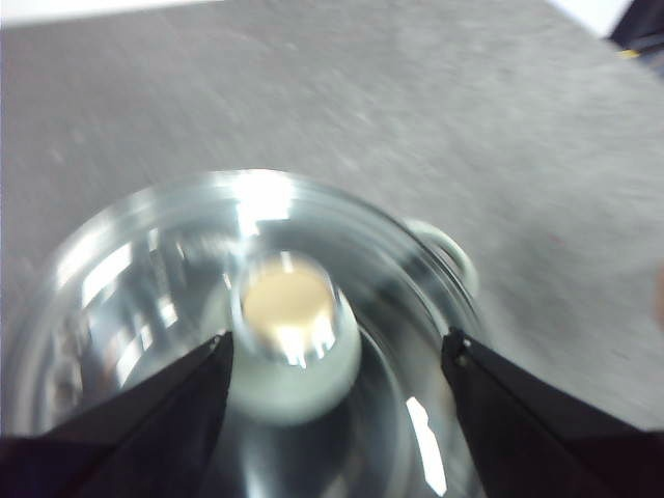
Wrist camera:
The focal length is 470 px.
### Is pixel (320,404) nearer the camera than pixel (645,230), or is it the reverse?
pixel (320,404)

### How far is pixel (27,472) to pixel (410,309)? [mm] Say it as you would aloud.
two hundred sixty-nine millimetres

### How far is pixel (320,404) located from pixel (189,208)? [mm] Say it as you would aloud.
one hundred forty-seven millimetres

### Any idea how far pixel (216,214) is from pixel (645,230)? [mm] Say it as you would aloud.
five hundred sixteen millimetres

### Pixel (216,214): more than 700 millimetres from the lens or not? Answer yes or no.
no

